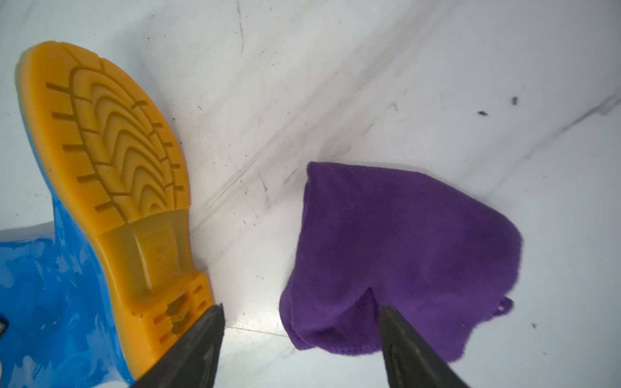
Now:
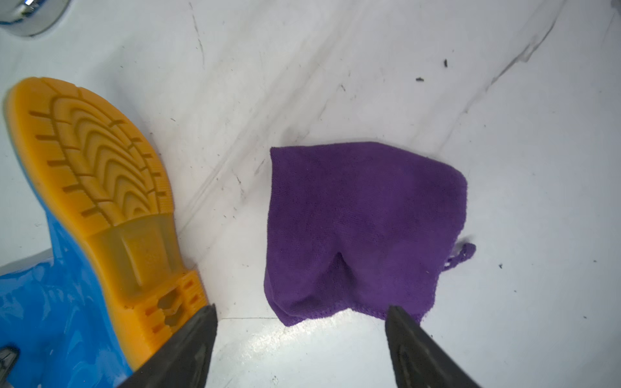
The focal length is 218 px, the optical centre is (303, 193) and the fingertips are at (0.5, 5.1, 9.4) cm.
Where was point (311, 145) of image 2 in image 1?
[352, 165]
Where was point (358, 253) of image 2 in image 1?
[397, 299]
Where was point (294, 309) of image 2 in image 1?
[313, 339]
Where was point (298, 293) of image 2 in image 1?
[320, 324]
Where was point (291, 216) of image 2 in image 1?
[324, 242]
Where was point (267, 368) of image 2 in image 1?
[269, 384]
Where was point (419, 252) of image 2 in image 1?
[461, 307]
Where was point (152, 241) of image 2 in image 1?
[165, 240]
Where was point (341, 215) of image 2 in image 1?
[382, 254]
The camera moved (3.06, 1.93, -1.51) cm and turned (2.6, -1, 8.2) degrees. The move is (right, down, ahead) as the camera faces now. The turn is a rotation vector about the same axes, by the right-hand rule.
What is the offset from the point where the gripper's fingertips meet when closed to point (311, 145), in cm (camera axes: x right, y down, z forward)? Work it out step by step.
Match in image 1: (352, 165)
Lens distortion: small
Without the rotation = (352, 165) rotated by (-2.6, 1, -8.2) degrees = (352, 168)
Parallax in x = 352 − 311 = 41 px
Pixels from centre = 352 − 303 = 49 px
Depth = (focal length × move right − pixels from centre × move ahead) ÷ parallax = (218 × 3.06 − 49 × (-1.51)) ÷ 41 = (667.08 − (-73.99)) ÷ 41 = 741.07 ÷ 41 = 18.1 cm
Right of the camera ≈ 0.6 cm
Down from the camera ≈ -3.7 cm
From the fingertips = (right, down, depth) − fingertips = (0.6, -3.7, 18.1) − (0.5, 5.1, 9.4) = (0.1, -8.8, 8.7) cm
Between the fingers? no
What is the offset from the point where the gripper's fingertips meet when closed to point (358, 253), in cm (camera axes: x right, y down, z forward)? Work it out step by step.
Match in image 1: (397, 299)
Lens distortion: small
Without the rotation = (397, 299) rotated by (-2.6, 1, -8.2) degrees = (419, 297)
Parallax in x = 419 − 358 = 61 px
Pixels from centre = 419 − 303 = 116 px
Depth = (focal length × move right − pixels from centre × move ahead) ÷ parallax = (218 × 3.06 − 116 × (-1.51)) ÷ 61 = (667.08 − (-175.16)) ÷ 61 = 842.24 ÷ 61 = 13.8 cm
Right of the camera ≈ 3.5 cm
Down from the camera ≈ 3.5 cm
From the fingertips = (right, down, depth) − fingertips = (3.5, 3.5, 13.8) − (0.5, 5.1, 9.4) = (3.0, -1.6, 4.4) cm
Between the fingers? no
